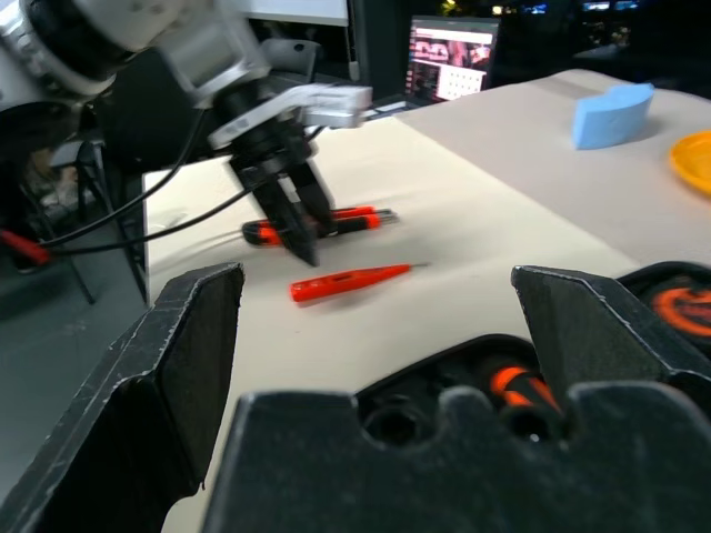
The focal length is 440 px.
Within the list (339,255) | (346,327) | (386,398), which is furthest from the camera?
(339,255)

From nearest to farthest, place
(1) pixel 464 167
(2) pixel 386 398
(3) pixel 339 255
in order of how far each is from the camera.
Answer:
(2) pixel 386 398 → (3) pixel 339 255 → (1) pixel 464 167

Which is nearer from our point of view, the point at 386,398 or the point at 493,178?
the point at 386,398

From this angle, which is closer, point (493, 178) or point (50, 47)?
point (50, 47)

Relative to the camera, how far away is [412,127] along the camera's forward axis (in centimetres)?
63.4

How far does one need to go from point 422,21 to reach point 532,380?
3.007 feet

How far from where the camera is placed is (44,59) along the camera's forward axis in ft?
0.844

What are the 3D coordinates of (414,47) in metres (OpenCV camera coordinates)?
(0.144, -0.486, 0.973)

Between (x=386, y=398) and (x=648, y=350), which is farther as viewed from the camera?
(x=386, y=398)

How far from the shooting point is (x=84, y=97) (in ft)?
0.947

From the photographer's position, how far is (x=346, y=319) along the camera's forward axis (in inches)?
12.92

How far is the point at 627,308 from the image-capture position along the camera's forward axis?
0.224 feet

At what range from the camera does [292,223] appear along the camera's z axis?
1.051 ft

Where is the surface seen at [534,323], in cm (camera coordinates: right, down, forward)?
(4.0, 1.2, 9.4)

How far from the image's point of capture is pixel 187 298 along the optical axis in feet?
0.234

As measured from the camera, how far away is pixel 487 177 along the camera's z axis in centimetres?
48.1

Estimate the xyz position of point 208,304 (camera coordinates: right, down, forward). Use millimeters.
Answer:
(-25, 7, 76)

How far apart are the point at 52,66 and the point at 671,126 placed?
622 mm

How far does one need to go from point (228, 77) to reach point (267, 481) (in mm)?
291

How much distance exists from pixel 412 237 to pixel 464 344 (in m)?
0.157

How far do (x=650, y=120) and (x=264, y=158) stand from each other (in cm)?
51.2

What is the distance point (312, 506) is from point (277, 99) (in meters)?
0.278

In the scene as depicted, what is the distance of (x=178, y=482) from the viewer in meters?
0.065
